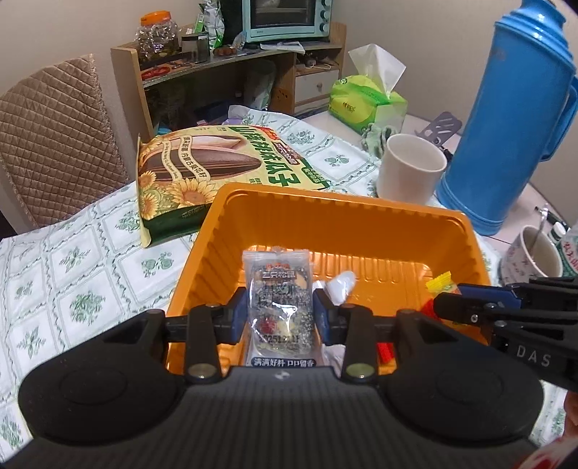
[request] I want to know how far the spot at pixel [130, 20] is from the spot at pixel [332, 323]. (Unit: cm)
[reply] 118.0
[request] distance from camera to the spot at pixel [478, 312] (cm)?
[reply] 12.2
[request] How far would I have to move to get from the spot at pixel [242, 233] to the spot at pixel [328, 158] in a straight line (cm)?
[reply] 20.9
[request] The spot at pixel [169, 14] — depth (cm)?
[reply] 68.0
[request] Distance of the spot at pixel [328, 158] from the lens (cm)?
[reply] 41.4
